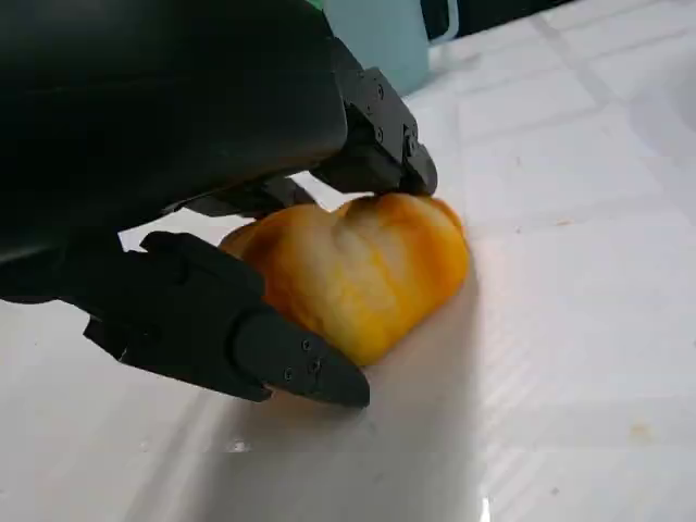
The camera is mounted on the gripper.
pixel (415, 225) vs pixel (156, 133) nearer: pixel (156, 133)
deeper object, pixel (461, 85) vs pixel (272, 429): pixel (461, 85)
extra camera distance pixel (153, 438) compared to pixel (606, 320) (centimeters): 2.6
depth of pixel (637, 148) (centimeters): 20.1
